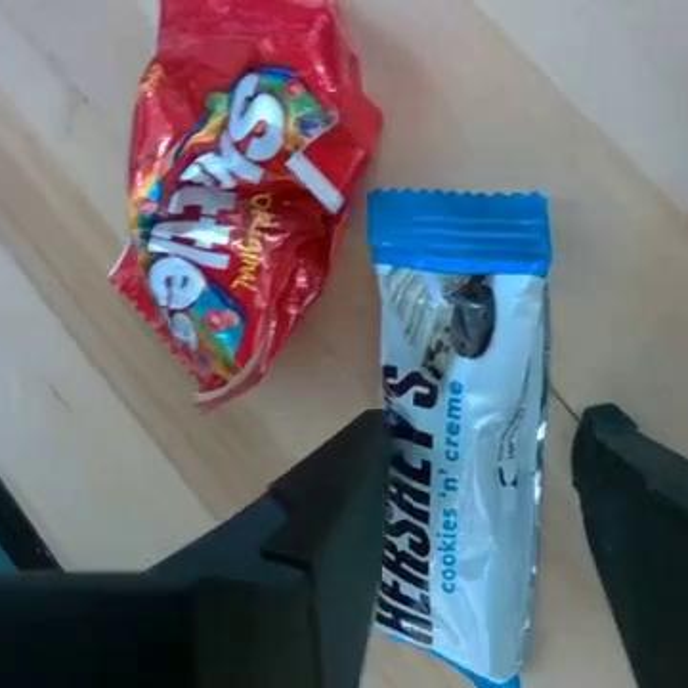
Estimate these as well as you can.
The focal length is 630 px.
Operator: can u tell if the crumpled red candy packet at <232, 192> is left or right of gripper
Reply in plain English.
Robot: With respect to the fingers, the crumpled red candy packet at <232, 192> is located on the left.
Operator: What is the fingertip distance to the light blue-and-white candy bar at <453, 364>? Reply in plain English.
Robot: The light blue-and-white candy bar at <453, 364> lies roughly 2.2 cm from the fingertips.
